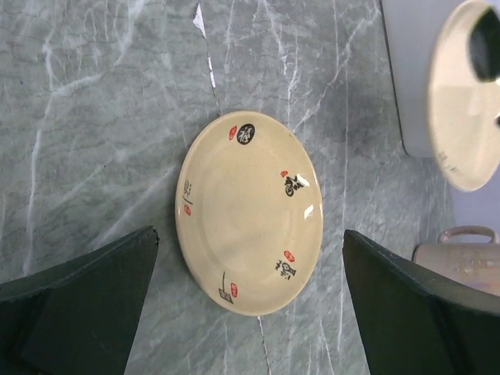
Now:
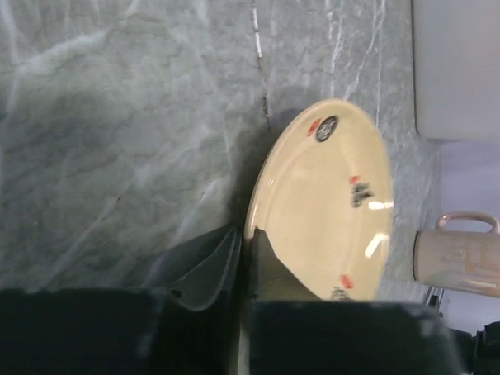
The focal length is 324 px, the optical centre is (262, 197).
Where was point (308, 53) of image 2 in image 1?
[261, 85]
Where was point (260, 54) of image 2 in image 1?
[214, 86]
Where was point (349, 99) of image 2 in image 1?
[309, 119]
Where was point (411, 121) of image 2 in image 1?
[396, 142]
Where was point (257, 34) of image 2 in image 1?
[211, 73]
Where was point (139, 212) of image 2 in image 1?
[117, 176]
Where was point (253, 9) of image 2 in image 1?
[208, 57]
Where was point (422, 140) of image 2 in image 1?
[415, 161]
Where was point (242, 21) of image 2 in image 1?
[198, 65]
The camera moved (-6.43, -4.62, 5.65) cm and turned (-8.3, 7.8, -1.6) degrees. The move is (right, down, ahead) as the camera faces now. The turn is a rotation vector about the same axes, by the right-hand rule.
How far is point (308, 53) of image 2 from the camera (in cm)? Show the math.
Same point in image 1: (261, 85)
Lens distortion: small
Without the rotation = (261, 85) rotated by (8.3, -7.8, 1.6) degrees = (219, 27)
Shift in x = 219 - 308 = -89 px
Pixels from centre = 219 - 262 = -43 px
Depth = (focal length * move right - pixels from centre * move ahead) / shift = (324 * (-6.43) - (-43) * 5.65) / (-89) = (-2083.32 - (-242.95)) / (-89) = -1840.37 / (-89) = 20.7 cm
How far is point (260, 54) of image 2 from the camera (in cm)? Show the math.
Same point in image 1: (214, 86)
Lens distortion: small
Without the rotation = (214, 86) rotated by (8.3, -7.8, 1.6) degrees = (167, 24)
Shift in x = 167 - 260 = -93 px
Pixels from centre = 167 - 262 = -95 px
Depth = (focal length * move right - pixels from centre * move ahead) / shift = (324 * (-6.43) - (-95) * 5.65) / (-93) = (-2083.32 - (-536.75)) / (-93) = -1546.57 / (-93) = 16.6 cm
